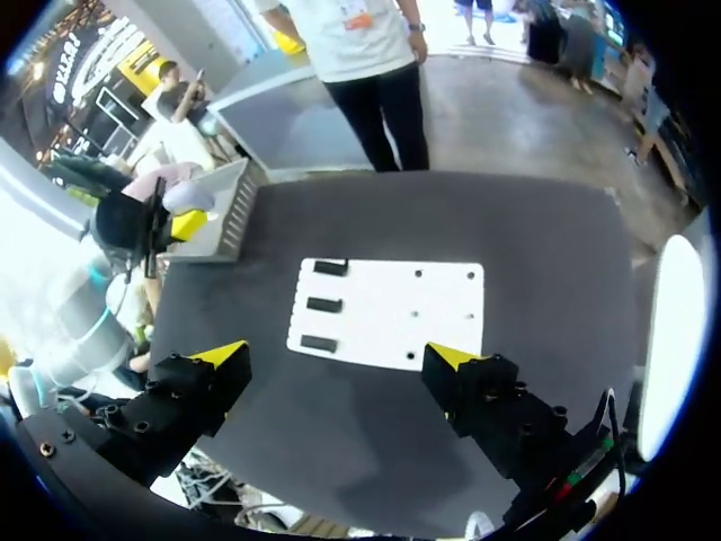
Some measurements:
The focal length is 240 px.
The actual distance between the spot at pixel 414,249 and the spot at pixel 254,331 is close to 318 millimetres.
Going straight from the spot at pixel 338,105 to the spot at pixel 461,187 covers 693 millimetres.
In camera coordinates, the spot at pixel 461,187 has a depth of 374 millimetres.
The range from the camera to the spot at pixel 414,249 is 366 millimetres.
The camera is separated from the spot at pixel 302,371 by 355 millimetres.
The range from the camera to the spot at pixel 347,458 is 281 millimetres.
Between the spot at pixel 338,105 and the spot at pixel 266,232, the one more in the foreground is the spot at pixel 266,232.
